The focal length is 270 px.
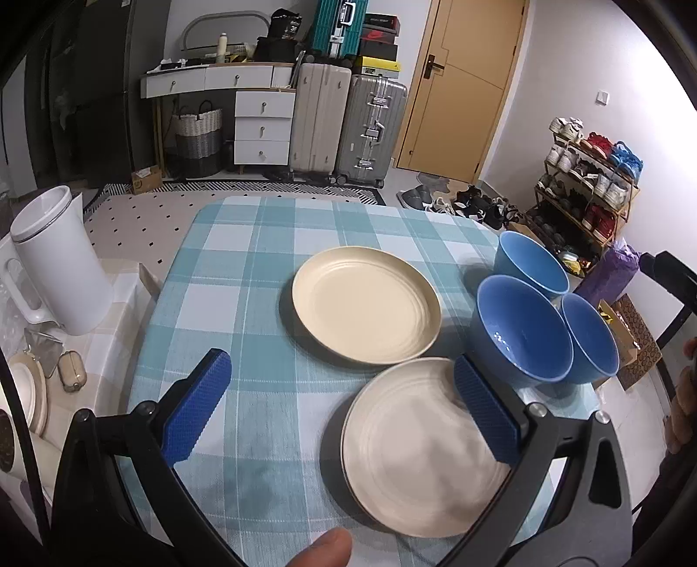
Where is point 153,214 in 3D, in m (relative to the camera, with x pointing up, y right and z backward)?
(0.369, -1.211, -1.373)

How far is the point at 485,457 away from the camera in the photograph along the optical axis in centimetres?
24.0

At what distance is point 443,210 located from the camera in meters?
1.886

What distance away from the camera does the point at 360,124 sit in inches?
66.70

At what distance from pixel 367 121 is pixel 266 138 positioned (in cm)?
73.1

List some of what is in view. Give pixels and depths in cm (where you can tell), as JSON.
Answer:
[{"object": "checked tablecloth", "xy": [244, 279], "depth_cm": 42.1}, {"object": "shoe rack", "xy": [588, 175]}, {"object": "white kettle", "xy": [57, 262]}, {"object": "door", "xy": [458, 83], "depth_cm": 198.5}]

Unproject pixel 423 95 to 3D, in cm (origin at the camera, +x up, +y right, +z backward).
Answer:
(173.9, 80.1, -212.0)

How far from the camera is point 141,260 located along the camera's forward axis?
109.7 centimetres

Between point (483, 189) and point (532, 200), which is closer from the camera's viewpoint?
point (532, 200)

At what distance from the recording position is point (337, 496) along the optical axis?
21.1 cm

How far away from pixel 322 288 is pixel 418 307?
0.534 ft

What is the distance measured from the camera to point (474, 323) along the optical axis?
33.6 centimetres

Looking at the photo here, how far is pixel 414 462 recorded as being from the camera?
0.792ft

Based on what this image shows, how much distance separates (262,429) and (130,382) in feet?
1.285

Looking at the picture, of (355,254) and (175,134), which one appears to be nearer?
(355,254)

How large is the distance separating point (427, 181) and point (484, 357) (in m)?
2.537

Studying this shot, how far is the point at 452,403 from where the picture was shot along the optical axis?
301 millimetres

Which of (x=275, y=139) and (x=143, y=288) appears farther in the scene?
(x=275, y=139)
